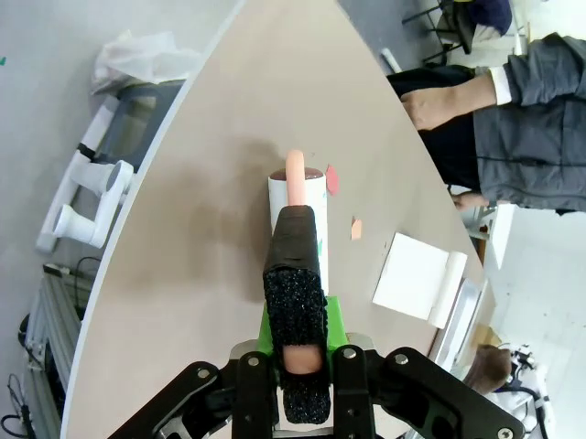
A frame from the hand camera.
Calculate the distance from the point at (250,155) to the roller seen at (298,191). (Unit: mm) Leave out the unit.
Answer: 69
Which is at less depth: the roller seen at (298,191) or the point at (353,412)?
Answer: point at (353,412)
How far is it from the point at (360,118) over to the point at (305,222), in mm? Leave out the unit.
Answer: 227
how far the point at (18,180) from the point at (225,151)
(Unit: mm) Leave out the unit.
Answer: 780
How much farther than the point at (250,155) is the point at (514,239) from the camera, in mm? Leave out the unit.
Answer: 3305
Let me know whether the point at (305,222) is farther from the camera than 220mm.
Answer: Nope.
